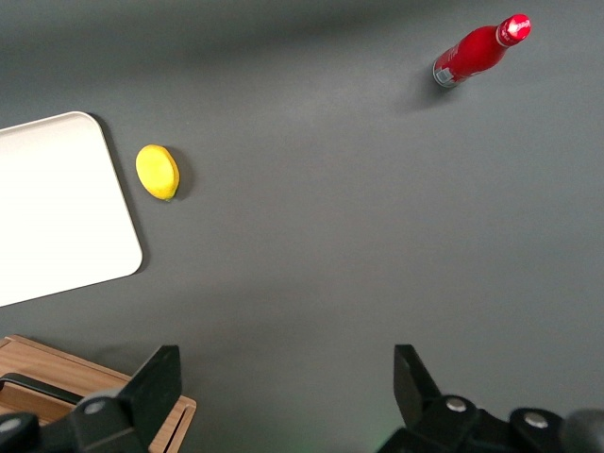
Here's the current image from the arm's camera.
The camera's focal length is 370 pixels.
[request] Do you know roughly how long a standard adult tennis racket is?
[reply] About 69 cm (27 inches)
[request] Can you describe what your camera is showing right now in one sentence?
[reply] A red bottle, a yellow lemon-like object, a pale flat board or tray with rounded corners and a wooden item with a dark handle are on a plain grey surface, with black gripper parts at the bottom edge.
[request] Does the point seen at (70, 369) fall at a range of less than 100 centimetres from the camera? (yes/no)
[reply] yes
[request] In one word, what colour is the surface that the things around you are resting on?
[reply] Grey
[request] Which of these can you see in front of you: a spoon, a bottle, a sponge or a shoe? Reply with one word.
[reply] Bottle
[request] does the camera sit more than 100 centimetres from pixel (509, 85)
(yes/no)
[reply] no
